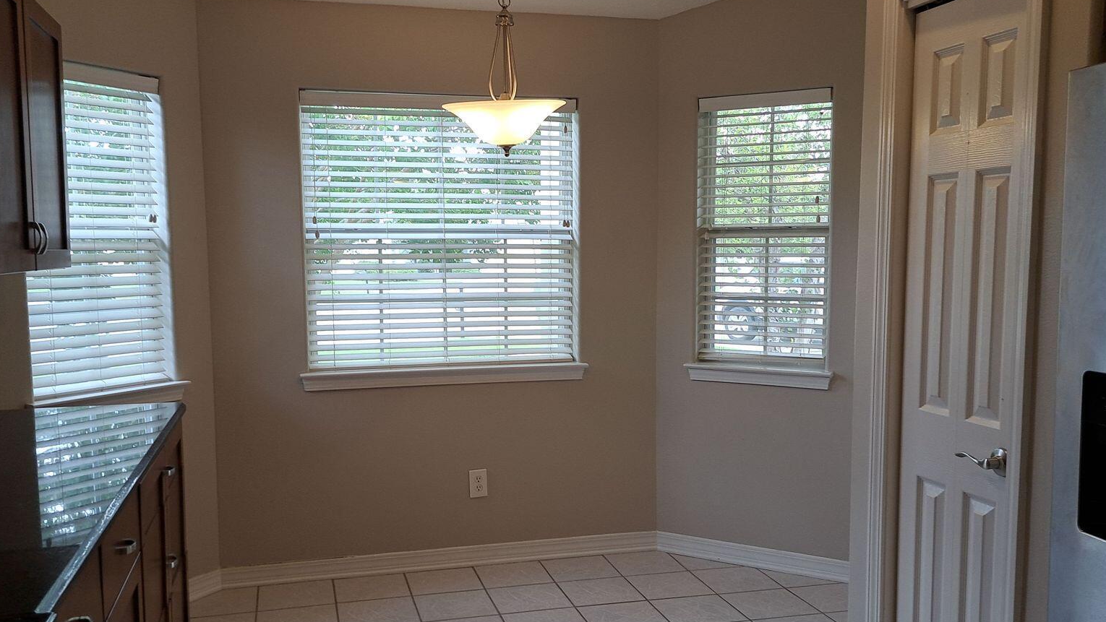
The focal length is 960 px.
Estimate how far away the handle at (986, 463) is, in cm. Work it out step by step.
Edge pixels: (955, 453), (1007, 462)
Real span: about 12.5 cm
Apparent span = sqrt((1007 - 955)^2 + (462 - 453)^2) = 53 px
Depth = focal length * real span / apparent span = 960 * 12.5 / 53 = 226.4 cm
